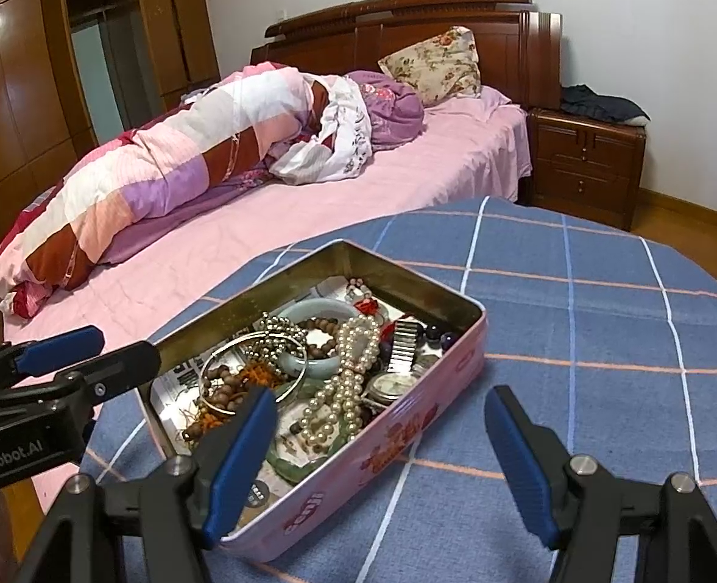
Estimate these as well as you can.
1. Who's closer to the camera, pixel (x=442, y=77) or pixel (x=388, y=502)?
Pixel (x=388, y=502)
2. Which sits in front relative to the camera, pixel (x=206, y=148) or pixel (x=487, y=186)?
Pixel (x=206, y=148)
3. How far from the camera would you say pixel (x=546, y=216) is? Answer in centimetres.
35.5 centimeters
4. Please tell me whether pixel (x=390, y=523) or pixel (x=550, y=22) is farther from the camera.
Pixel (x=550, y=22)
